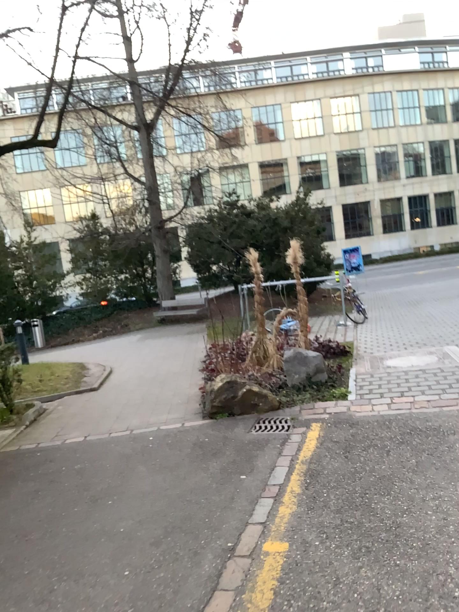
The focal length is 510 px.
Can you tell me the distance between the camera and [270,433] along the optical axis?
4648 millimetres

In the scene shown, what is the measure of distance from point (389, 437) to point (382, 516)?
126 cm

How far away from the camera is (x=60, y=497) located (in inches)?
146

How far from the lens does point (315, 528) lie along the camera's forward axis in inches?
112

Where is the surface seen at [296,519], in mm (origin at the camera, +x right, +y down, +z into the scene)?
(399, 1289, 3000)

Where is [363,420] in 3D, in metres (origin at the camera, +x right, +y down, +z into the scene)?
(1.21, 1.09, 4.58)

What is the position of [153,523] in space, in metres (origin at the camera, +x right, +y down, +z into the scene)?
(-0.47, 1.39, 3.16)

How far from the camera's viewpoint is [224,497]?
3.42 meters

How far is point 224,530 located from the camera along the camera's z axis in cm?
298

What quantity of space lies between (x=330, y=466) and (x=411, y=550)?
1.18 metres

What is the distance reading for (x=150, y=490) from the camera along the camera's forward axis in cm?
366

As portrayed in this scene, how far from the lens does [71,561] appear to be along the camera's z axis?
283cm

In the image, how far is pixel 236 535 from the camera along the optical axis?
2916 mm

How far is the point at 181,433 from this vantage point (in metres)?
4.95
